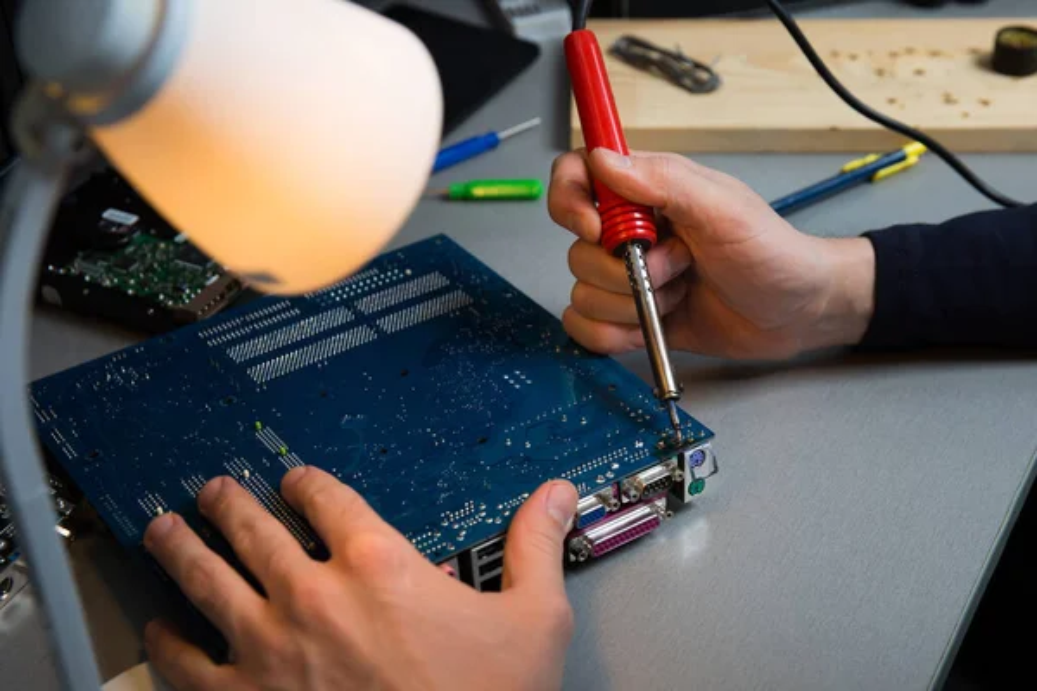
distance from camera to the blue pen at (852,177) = 95.9 cm.
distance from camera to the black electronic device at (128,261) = 87.7 cm.
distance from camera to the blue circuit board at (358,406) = 76.1 cm.
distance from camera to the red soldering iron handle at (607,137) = 79.7 cm.
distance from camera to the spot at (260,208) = 52.1 cm.
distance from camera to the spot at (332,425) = 75.3 cm.
